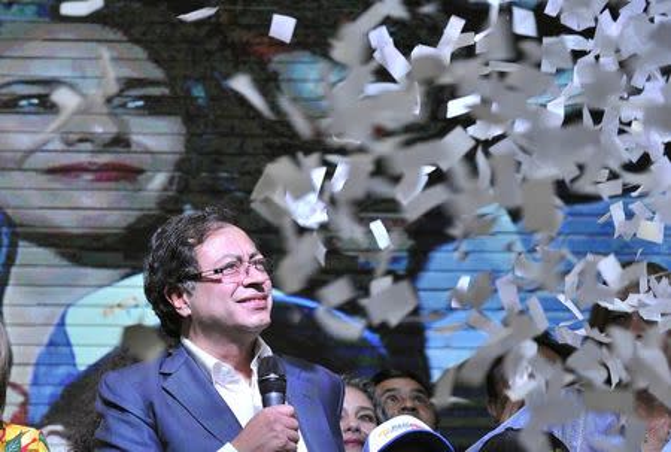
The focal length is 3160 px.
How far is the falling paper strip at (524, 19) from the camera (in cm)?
624.6
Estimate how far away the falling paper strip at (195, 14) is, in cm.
708.2
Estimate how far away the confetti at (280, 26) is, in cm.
637.1
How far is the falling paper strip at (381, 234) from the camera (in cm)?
622.1
